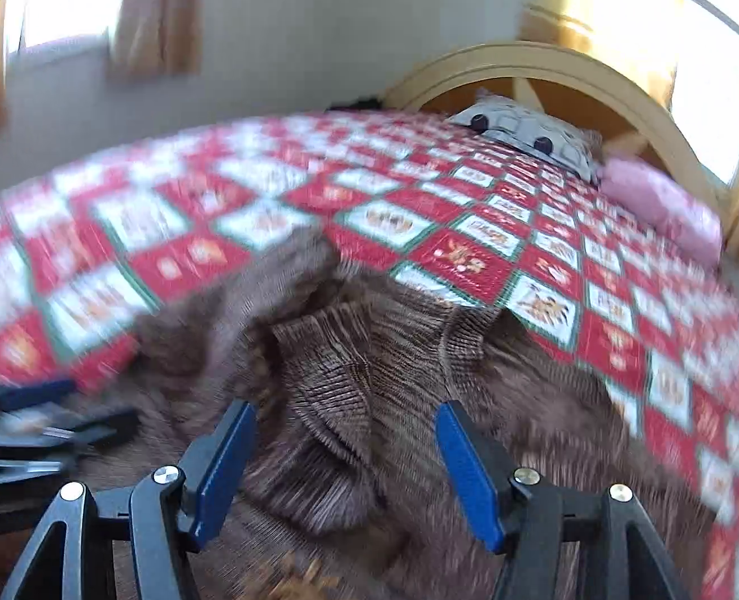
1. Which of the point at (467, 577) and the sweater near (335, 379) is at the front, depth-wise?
the point at (467, 577)
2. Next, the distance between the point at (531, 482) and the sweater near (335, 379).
~145 millimetres
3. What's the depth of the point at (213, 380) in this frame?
~189 millimetres
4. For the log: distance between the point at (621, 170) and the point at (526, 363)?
~1195 millimetres
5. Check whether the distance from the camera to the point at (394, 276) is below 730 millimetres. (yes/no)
yes
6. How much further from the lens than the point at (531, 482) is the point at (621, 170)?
~889 millimetres
